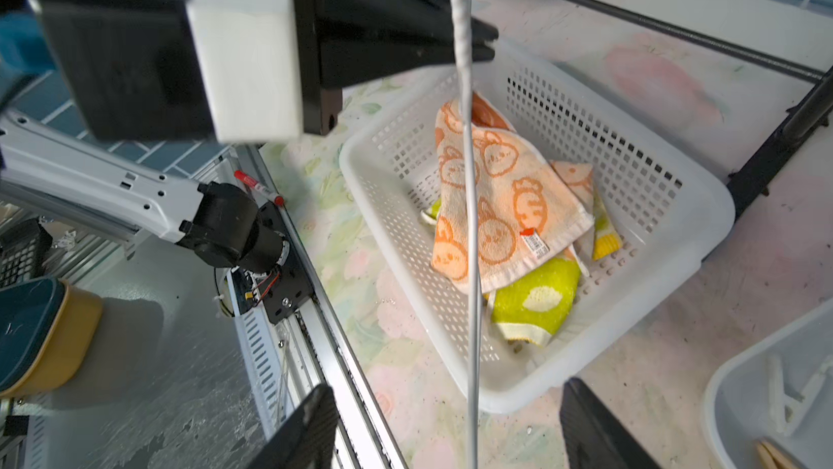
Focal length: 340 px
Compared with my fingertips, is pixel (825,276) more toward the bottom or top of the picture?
Top.
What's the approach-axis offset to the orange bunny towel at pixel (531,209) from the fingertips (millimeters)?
About 255 millimetres.
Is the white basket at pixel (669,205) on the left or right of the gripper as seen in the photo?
Right.
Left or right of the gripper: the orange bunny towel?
Right.
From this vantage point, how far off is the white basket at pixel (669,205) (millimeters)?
About 322 millimetres.
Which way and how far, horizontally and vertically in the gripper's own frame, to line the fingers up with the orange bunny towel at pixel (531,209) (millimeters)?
94 millimetres right, 82 millimetres down.
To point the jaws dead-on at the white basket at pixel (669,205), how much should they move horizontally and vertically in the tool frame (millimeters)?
214 millimetres right, 61 millimetres down.
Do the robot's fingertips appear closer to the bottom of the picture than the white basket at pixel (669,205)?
Yes.
